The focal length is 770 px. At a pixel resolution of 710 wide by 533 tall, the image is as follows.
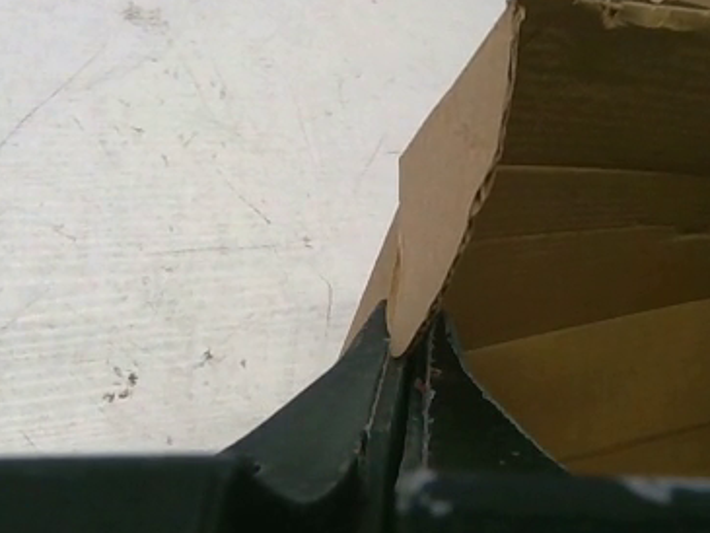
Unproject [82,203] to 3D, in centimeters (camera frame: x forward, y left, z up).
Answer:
(28.3, 9.6, 2.3)

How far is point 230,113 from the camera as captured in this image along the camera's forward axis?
1.044 feet

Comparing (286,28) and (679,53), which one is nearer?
(679,53)

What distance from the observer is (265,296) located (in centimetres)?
27.3

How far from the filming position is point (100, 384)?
0.812ft

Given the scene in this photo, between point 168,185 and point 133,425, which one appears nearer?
point 133,425

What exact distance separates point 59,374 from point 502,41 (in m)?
0.192

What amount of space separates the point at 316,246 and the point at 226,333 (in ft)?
0.157

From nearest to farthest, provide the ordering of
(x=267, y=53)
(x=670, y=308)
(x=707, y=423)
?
(x=670, y=308), (x=707, y=423), (x=267, y=53)

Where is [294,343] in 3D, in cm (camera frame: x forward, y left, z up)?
(26.4, 2.0, -2.6)

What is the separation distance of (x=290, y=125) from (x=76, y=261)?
0.330 ft

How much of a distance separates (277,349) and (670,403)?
12.8cm

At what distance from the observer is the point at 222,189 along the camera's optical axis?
0.970 feet

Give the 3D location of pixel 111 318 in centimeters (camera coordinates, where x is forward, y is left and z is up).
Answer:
(26.0, 7.9, -1.7)

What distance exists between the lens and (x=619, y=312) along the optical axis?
20.6 centimetres

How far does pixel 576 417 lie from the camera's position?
220 mm

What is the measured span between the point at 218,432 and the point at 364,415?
0.162 metres

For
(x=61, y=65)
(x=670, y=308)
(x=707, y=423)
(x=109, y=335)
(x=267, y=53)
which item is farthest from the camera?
(x=267, y=53)

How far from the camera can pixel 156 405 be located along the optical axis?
0.246 m

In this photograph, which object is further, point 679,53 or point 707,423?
point 707,423

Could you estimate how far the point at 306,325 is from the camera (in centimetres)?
26.8

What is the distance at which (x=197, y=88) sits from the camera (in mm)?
323

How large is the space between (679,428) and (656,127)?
13.5 cm
